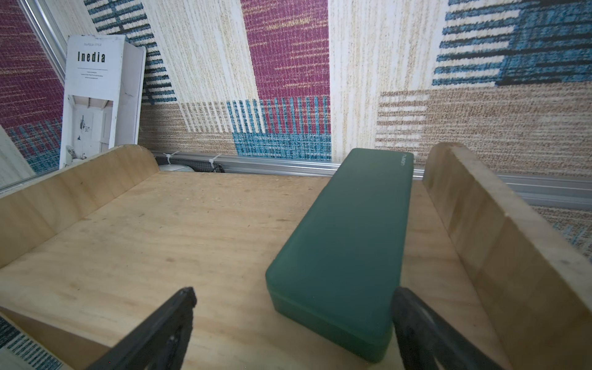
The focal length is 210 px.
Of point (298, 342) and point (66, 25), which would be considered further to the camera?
point (66, 25)

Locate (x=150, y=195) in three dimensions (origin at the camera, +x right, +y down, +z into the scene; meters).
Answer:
(-0.183, 0.015, 0.269)

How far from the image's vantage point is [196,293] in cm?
14.6

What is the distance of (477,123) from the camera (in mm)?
294

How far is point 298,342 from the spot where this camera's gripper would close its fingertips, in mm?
38

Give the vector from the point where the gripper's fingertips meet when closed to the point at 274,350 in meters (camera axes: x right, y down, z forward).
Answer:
(-0.011, 0.034, 0.019)

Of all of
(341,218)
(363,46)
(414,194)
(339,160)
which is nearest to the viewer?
(341,218)

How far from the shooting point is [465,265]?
5.42 inches

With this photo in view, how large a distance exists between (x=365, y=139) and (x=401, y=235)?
9.58 inches

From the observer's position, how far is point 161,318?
0.075 m

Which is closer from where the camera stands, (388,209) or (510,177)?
(388,209)

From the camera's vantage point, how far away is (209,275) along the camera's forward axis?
15.8cm

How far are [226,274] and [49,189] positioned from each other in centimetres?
22.2

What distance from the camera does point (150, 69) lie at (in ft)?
1.431

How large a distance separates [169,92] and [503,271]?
55.5 centimetres

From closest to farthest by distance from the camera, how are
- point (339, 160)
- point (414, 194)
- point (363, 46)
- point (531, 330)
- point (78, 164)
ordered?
1. point (531, 330)
2. point (414, 194)
3. point (78, 164)
4. point (363, 46)
5. point (339, 160)

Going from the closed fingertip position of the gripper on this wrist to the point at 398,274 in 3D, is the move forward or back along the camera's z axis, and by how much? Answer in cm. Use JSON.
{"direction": "forward", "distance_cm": 2.6}

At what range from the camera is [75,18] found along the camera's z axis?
445mm

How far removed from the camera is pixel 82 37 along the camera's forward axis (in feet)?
1.350

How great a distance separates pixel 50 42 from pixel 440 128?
0.831m

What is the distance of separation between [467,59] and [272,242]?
320 mm

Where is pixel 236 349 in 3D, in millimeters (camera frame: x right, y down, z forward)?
(-31, 86, 116)

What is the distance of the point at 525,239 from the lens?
0.303 feet

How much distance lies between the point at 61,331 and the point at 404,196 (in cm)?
26.3

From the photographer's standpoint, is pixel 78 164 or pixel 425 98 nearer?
pixel 78 164

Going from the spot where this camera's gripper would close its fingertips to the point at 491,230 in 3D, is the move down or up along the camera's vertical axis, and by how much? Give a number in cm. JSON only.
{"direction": "up", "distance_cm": 2.6}

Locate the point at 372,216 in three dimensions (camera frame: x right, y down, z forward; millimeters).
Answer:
(62, 24, 162)
